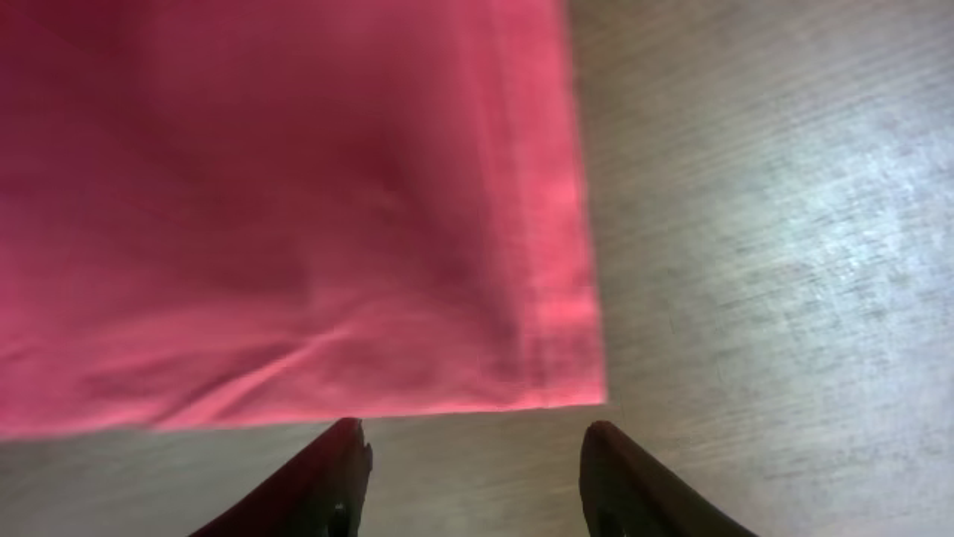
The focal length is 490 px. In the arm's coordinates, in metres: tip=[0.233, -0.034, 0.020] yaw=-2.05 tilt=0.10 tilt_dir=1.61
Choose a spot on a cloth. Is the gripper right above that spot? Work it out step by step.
Cloth: pixel (295, 251)
Going straight down, the gripper lands at: (484, 346)
Error right in the picture ~ -0.046 m
Error up in the picture ~ 0.025 m
Picture right, in the arm's axes = (cos(yaw), sin(yaw)) = (cos(-2.05), sin(-2.05)) = (-0.461, -0.887)
Picture up, in the arm's axes = (-sin(yaw), cos(yaw)) = (0.887, -0.461)
Move = error right * picture right + error up * picture up = -0.046 * (-0.461, -0.887) + 0.025 * (0.887, -0.461) = (0.043, 0.029) m
Target = tip + move = (0.233, -0.034) + (0.043, 0.029) = (0.276, -0.005) m
Distance to move = sqrt(0.043**2 + 0.029**2) = 0.052 m
Lined up (within 0.02 m)? 0.052 >= 0.02, so no
